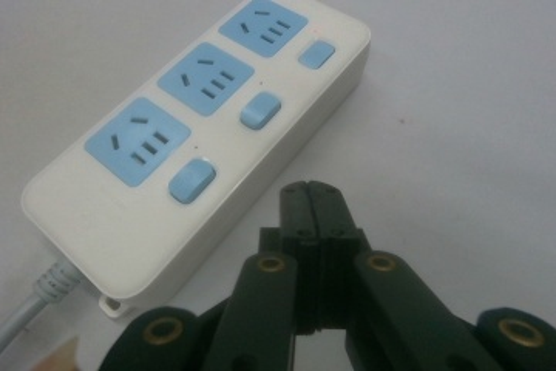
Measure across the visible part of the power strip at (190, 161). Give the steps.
Actual size ≈ 16.6 cm
Opposite edges: (72, 261), (357, 20)
Apparent size = √((357 - 72)² + (261 - 20)²) = 373 px
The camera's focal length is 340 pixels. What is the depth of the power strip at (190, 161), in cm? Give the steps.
Distance = focal length · actual size / apparent size = 340 · 16.6 / 373 = 15.1 cm
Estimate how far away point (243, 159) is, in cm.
13.5
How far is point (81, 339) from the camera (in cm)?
13.7
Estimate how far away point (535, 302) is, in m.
0.137
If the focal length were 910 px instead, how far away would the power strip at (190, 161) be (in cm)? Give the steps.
Distance = focal length · actual size / apparent size = 910 · 16.6 / 373 = 40.5 cm
